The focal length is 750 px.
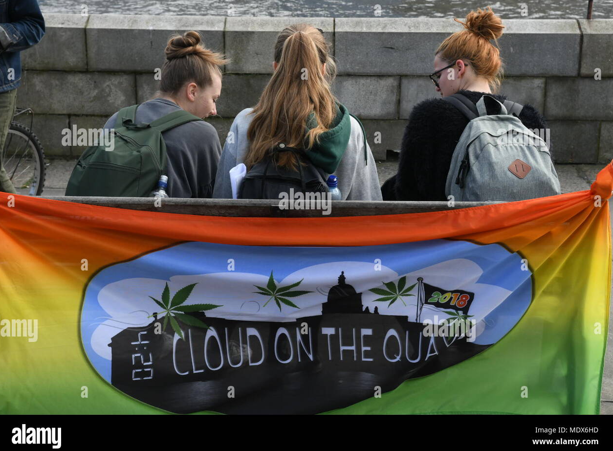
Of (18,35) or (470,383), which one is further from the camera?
(18,35)

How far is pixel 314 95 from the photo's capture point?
327cm

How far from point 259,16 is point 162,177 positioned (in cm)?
487

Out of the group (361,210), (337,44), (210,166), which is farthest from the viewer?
(337,44)

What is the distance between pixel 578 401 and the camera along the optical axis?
3105 mm

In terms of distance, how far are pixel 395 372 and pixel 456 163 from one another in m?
0.96

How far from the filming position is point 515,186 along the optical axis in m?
3.18

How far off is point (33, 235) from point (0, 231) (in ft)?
0.41

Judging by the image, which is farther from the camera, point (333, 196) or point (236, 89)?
point (236, 89)

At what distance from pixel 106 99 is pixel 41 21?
195 cm

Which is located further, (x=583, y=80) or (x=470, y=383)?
(x=583, y=80)

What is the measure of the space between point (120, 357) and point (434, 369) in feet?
4.19

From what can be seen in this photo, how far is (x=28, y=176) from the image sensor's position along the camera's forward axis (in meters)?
6.64

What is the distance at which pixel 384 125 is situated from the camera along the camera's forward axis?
7.08m

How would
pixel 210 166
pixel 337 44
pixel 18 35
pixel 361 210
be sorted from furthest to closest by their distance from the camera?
pixel 337 44 → pixel 18 35 → pixel 210 166 → pixel 361 210

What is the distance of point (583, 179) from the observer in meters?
6.81

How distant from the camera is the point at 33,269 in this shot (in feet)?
9.82

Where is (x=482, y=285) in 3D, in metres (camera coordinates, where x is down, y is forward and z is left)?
(0.25, 3.09, -0.72)

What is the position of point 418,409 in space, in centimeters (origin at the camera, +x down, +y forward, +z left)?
(76, 311, -46)

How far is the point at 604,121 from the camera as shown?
6.99m

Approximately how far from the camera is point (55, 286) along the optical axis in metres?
3.02
